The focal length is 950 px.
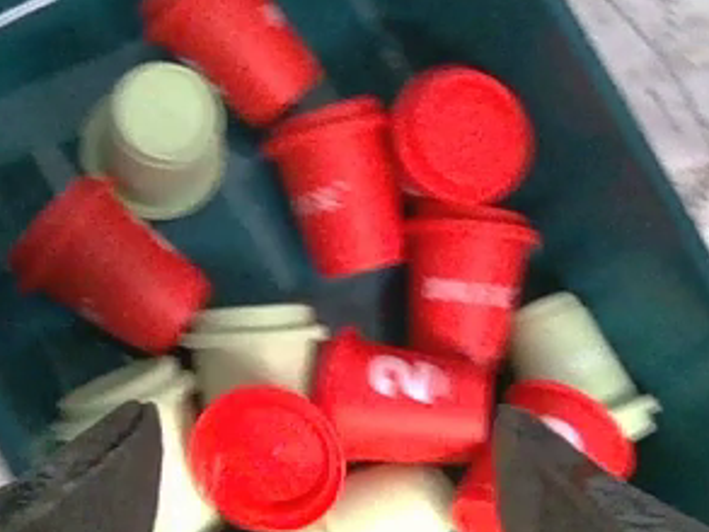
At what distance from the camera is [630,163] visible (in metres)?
0.236

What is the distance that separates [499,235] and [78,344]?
11.5 cm

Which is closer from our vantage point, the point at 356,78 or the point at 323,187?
the point at 323,187

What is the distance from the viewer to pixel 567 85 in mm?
242

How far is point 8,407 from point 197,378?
56mm

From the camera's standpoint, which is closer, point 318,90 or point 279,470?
point 279,470

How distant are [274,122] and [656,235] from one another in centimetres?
11.0

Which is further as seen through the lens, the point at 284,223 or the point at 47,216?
the point at 284,223

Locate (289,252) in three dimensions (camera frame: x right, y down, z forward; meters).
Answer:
(-0.019, -0.004, 0.269)

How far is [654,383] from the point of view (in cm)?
26.3

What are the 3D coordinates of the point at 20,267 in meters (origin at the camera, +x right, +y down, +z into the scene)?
(-0.080, 0.000, 0.225)

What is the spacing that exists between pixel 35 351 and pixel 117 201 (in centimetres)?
4.5

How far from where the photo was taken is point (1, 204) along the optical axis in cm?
25.2

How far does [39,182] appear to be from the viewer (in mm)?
257

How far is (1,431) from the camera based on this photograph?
0.599 ft

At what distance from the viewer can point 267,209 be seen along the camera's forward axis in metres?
0.270

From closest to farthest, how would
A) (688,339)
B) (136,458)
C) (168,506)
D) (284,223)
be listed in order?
(136,458), (168,506), (688,339), (284,223)

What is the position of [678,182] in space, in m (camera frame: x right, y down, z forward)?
(0.106, -0.027, 0.313)

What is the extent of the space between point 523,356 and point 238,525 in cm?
9.2

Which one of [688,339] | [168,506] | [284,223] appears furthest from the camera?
[284,223]

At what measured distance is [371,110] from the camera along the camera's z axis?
0.251 m

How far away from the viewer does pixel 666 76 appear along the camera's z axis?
1.052ft
